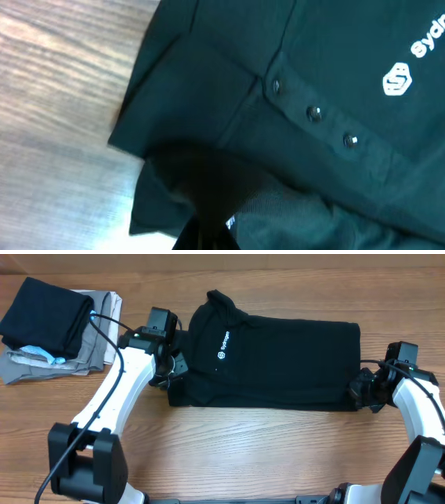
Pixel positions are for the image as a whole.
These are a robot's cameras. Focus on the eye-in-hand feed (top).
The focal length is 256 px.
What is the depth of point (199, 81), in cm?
17.2
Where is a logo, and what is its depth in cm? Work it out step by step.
Position in the image: (399, 79)
Endpoints: (397, 63), (397, 95)
Size in the image = 95 - 63 = 32 px
Physical size ~ 2.4 cm
Depth = focal length * physical size / size in the image = 256 * 2.4 / 32 = 19.2 cm
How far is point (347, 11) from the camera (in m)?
0.172
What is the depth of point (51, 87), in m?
0.162
